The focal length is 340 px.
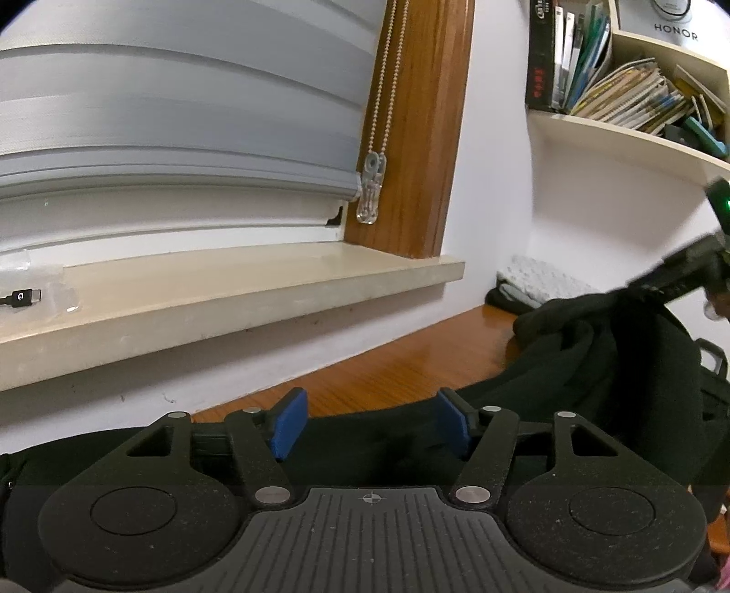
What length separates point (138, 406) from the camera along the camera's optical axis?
0.205 meters

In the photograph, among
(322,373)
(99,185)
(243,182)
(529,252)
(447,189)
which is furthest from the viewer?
(529,252)

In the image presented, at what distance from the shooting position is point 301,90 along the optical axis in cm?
30.0

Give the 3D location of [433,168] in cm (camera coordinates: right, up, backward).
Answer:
(7.4, 17.3, -39.1)

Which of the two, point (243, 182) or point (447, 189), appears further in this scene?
point (447, 189)

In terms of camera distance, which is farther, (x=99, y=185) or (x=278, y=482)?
(x=99, y=185)

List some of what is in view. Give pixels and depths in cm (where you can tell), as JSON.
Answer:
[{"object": "wooden counter", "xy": [402, 360], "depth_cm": 41.0}, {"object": "black garment", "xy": [593, 365]}, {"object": "window sill", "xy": [256, 283]}]

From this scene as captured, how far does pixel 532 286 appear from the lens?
696mm

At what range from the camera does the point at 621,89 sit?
0.497 meters

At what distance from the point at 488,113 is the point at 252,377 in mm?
570

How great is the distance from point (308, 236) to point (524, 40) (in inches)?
26.97

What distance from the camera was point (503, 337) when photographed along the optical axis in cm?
53.7

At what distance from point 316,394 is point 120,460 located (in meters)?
0.255

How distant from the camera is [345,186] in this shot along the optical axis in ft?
1.271

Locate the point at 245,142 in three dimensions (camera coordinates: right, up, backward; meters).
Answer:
(-0.117, 0.154, -0.274)

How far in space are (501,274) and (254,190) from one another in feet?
1.917

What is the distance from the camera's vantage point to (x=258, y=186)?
0.988 feet

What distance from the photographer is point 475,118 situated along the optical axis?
0.495 meters
